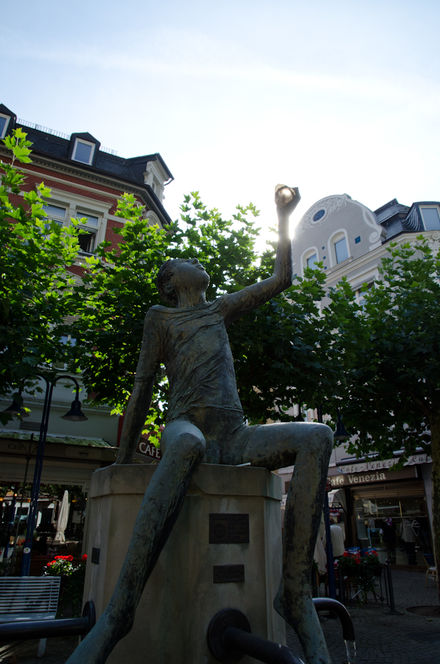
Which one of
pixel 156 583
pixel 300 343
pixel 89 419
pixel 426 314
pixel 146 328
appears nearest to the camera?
pixel 156 583

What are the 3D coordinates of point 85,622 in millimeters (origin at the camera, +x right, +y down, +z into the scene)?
(-530, 1147, 1758)

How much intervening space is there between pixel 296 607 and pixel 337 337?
6.73 m

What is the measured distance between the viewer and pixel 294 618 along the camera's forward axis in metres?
1.71

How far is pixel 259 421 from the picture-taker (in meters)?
9.49

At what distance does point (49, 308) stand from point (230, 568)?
7.10 metres

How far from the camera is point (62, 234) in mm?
10117

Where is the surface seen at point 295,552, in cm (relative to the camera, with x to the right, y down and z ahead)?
(31, 90, 182)

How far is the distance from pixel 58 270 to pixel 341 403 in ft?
20.7

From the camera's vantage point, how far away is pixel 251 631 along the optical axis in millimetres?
1957

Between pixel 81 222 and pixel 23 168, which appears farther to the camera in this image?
pixel 23 168

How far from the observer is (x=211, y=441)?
222cm

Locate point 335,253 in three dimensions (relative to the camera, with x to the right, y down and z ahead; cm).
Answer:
(615, -415, 2367)

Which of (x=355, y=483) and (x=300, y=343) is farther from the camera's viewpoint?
(x=355, y=483)

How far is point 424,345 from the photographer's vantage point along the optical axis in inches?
356

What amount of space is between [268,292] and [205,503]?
1.24 metres

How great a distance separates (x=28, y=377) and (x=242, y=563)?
22.0 feet

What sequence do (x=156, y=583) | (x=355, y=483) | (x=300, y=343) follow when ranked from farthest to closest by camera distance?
1. (x=355, y=483)
2. (x=300, y=343)
3. (x=156, y=583)

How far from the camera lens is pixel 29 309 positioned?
7984mm

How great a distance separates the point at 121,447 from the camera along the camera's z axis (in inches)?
92.9

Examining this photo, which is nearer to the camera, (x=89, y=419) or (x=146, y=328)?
(x=146, y=328)

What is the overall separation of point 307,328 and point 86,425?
10.2 m

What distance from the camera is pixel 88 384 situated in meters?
8.95
